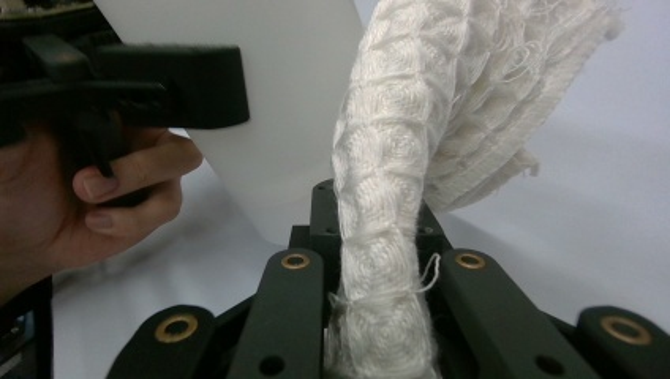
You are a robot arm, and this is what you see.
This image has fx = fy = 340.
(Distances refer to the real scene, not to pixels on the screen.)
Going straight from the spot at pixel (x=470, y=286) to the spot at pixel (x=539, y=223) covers 11.8 centimeters.
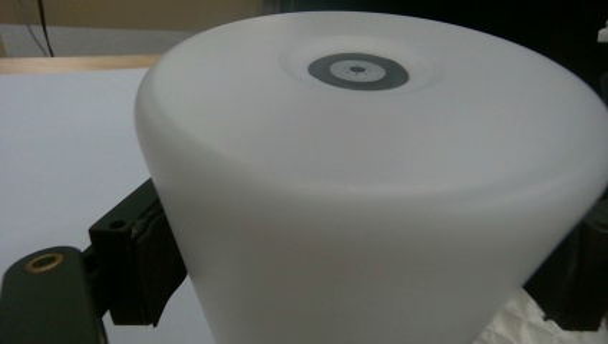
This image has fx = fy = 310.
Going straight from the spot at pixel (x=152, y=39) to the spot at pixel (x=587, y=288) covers 177.4 centimeters.
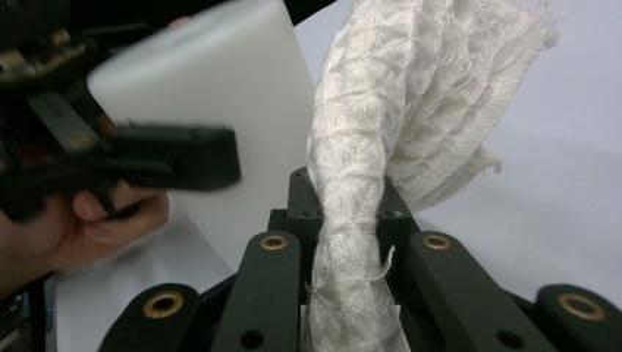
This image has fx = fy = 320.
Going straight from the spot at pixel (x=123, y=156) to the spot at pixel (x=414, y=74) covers 9.5 centimeters.
